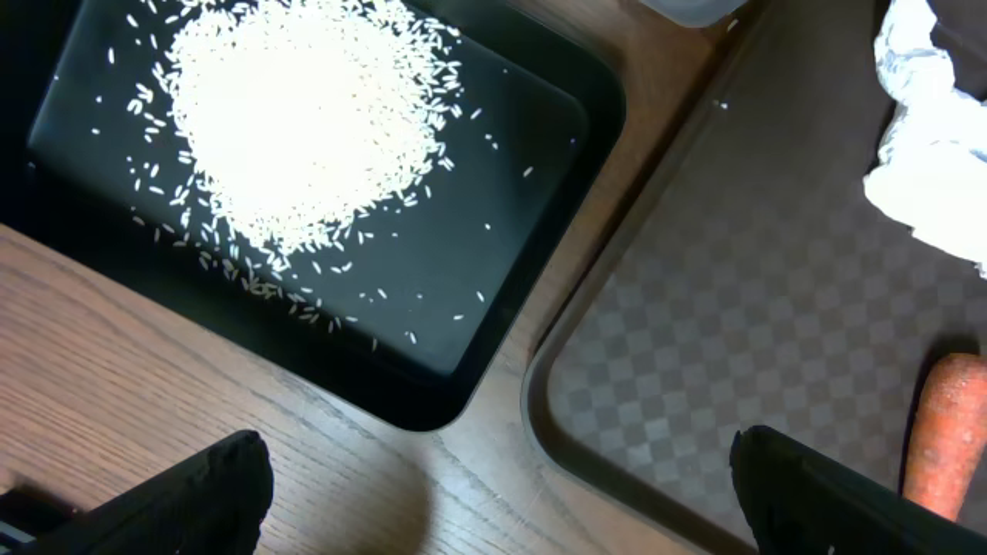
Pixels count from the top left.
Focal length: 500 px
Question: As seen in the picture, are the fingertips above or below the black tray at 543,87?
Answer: below

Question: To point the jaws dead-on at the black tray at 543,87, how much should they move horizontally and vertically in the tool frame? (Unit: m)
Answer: right: 0.023 / up: 0.049

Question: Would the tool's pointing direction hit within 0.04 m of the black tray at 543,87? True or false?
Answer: false

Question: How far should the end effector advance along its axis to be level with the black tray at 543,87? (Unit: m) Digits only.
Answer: 0.193

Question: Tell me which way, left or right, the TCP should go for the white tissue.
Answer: right

